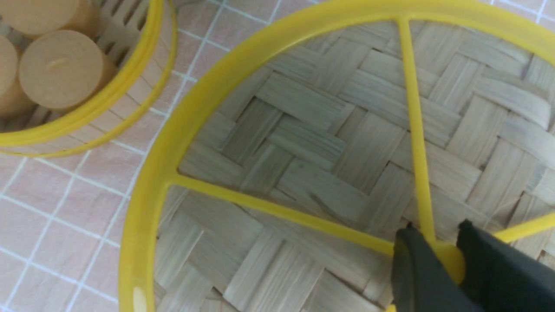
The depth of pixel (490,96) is 5.8 inches.
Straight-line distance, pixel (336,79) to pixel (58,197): 12.0 inches.
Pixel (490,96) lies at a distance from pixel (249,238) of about 4.1 inches.
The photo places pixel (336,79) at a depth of 6.1 inches.
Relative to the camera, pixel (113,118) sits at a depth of 12.9 inches.
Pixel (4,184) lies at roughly 13.8 inches from the camera.
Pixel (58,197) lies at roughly 13.9 inches from the camera.
